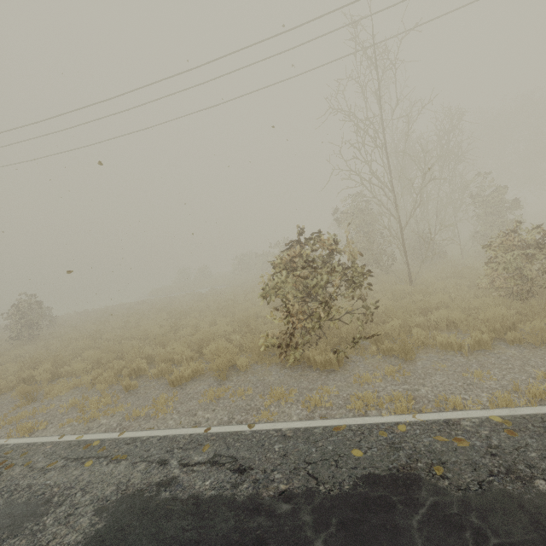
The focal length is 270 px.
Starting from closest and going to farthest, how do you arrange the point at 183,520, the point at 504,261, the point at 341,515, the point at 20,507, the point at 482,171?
1. the point at 341,515
2. the point at 183,520
3. the point at 20,507
4. the point at 504,261
5. the point at 482,171

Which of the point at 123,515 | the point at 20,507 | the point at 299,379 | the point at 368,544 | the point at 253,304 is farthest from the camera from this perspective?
the point at 253,304

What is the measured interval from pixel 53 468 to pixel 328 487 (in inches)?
173

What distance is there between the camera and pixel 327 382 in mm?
5719

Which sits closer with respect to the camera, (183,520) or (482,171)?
(183,520)

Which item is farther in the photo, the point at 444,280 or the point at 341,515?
the point at 444,280

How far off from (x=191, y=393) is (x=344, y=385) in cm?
352

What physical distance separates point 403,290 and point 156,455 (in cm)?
1051

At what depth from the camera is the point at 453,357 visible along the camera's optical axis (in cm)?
574

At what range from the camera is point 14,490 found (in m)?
4.04

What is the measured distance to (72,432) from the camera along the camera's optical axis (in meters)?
5.66

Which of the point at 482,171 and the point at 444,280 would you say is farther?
the point at 482,171

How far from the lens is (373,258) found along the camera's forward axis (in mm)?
15570

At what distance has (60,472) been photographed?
425 centimetres

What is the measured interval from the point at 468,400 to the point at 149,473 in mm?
4911

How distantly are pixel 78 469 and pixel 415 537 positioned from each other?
4.69 meters

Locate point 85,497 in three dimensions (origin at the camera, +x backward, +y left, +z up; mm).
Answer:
(-3617, 2481, -2979)

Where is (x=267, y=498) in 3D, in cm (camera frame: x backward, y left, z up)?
(-308, 6, -255)

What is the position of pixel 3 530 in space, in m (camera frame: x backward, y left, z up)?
(-3.34, 3.29, -3.15)

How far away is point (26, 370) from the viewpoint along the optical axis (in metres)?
9.62

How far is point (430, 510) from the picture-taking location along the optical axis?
8.57ft

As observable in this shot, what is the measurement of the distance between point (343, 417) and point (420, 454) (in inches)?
49.7
